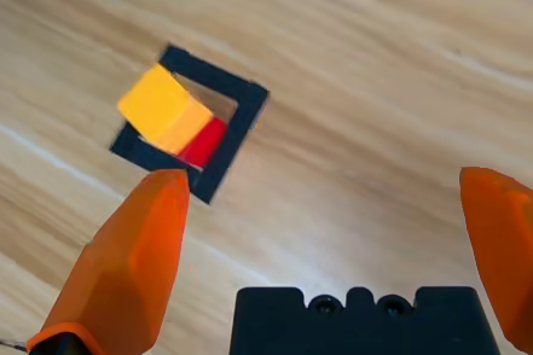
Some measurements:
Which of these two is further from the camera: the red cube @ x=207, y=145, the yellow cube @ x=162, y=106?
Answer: the red cube
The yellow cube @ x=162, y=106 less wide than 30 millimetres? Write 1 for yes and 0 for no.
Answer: 0
